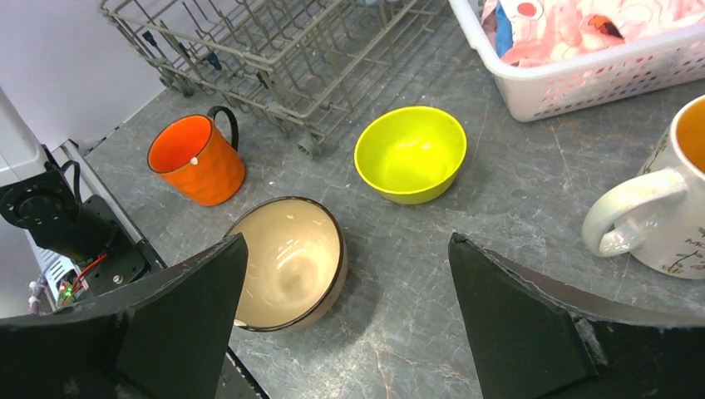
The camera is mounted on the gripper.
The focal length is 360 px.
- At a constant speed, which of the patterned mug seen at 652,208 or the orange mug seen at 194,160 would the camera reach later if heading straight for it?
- the orange mug
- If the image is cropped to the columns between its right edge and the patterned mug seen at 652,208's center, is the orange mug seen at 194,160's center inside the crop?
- no
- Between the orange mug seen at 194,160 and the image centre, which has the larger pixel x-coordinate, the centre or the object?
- the centre
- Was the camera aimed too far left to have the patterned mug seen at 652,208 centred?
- yes
